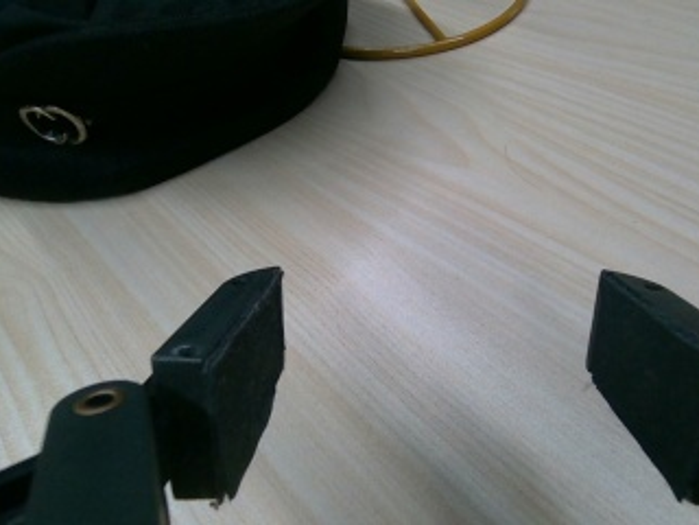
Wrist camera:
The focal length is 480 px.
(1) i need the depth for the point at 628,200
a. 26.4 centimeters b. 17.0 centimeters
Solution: b
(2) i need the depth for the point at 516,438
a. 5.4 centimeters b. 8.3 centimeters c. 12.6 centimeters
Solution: c
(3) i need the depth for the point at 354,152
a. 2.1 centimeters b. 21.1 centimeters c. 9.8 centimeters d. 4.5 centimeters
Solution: b
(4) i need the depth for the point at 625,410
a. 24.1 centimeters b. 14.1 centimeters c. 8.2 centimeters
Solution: c
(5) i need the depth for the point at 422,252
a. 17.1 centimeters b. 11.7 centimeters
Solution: a
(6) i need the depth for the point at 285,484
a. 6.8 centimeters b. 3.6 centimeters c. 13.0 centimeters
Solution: c
